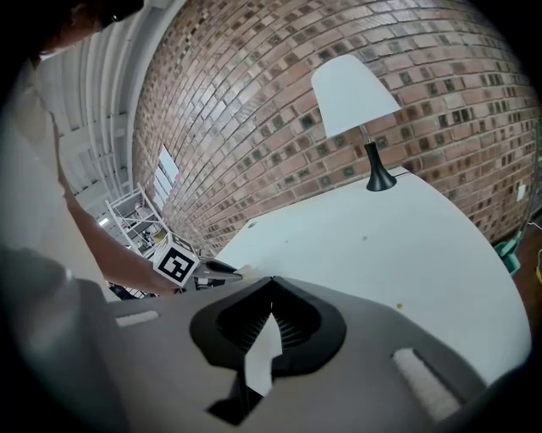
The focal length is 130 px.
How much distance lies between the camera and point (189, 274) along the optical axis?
201 mm

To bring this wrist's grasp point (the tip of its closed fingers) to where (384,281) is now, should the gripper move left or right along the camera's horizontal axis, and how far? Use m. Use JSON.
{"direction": "right", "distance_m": 0.165}

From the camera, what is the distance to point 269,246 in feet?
1.316

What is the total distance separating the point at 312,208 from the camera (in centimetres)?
46.3

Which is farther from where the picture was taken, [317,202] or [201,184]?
[201,184]

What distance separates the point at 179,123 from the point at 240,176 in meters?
0.596

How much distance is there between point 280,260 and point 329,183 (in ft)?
1.237

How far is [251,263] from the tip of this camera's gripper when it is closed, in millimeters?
284

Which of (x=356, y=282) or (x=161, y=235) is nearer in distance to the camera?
(x=356, y=282)

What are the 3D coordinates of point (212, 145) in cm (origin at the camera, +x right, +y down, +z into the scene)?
(-33.8, -39.6, 62.4)

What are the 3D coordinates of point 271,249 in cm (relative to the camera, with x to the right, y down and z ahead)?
(-0.4, 10.2, 38.3)

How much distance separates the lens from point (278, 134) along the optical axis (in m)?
0.475

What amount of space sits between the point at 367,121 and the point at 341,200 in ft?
0.812

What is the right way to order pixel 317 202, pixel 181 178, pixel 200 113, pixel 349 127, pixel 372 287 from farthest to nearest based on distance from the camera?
pixel 181 178, pixel 200 113, pixel 317 202, pixel 349 127, pixel 372 287

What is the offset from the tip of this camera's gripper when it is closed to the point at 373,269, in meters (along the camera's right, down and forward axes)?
(0.163, 0.031, 0.054)

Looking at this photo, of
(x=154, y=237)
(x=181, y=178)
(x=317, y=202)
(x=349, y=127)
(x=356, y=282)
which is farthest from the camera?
(x=154, y=237)

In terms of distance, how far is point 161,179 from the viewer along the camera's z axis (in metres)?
1.081

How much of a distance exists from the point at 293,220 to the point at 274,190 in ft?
0.736

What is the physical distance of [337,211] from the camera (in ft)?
1.176

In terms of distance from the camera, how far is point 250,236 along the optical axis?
56.5 cm

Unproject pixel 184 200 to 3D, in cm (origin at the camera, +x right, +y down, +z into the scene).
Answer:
(-83.7, -14.9, 106.8)

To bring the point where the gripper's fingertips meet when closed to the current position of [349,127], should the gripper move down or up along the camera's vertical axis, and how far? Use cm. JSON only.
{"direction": "up", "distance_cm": 25.4}

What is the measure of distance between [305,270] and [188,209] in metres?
1.257

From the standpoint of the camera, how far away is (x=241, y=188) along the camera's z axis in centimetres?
70.6

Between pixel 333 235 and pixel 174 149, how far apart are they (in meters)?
1.143

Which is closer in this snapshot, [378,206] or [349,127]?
[349,127]

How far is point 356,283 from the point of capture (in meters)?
0.160
